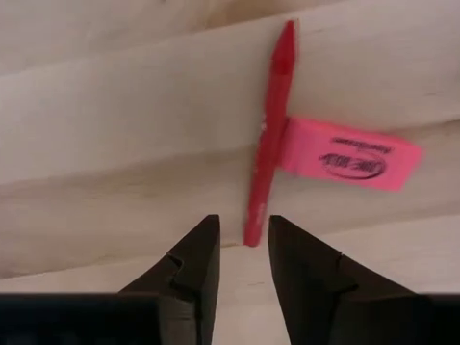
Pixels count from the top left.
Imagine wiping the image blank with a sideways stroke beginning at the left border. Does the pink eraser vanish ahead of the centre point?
no

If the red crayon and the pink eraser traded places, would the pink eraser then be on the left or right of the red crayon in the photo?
left

